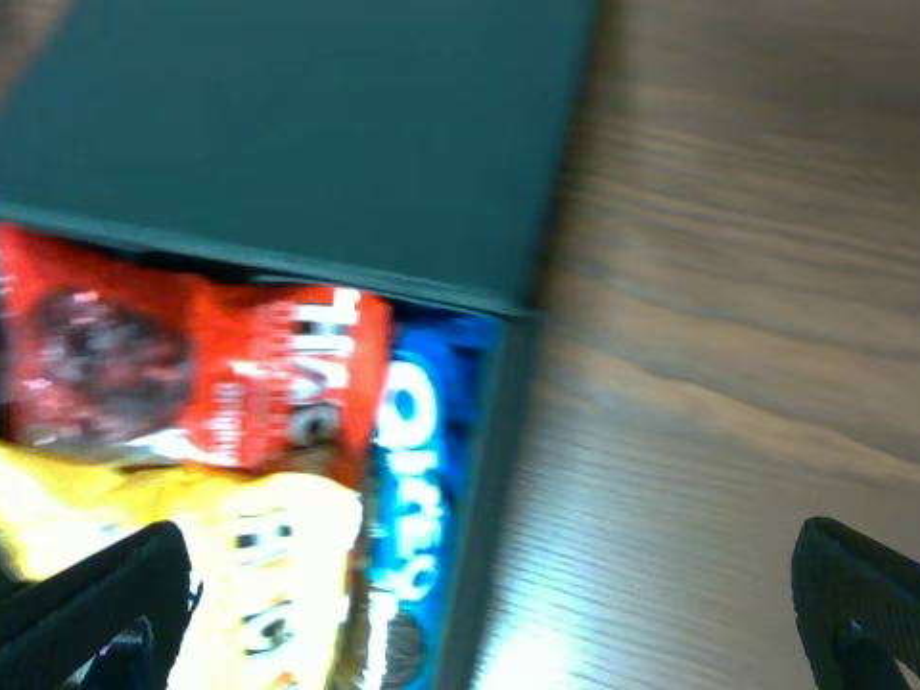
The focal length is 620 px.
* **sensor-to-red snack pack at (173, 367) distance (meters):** 0.228
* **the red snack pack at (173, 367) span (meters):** 0.141
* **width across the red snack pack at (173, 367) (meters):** 0.073
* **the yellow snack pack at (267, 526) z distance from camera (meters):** 0.205
